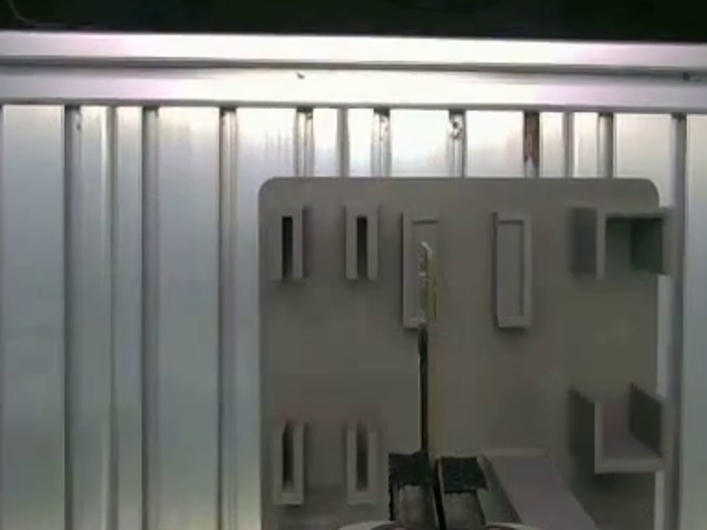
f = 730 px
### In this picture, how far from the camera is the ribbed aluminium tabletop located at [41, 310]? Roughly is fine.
0.39 m.

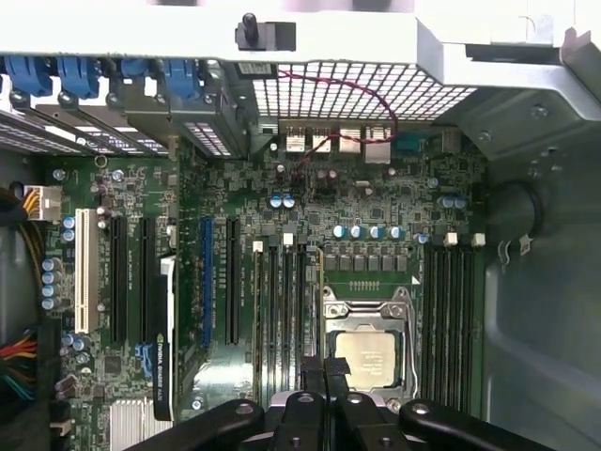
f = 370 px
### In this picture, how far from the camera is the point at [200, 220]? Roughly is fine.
0.24 m.

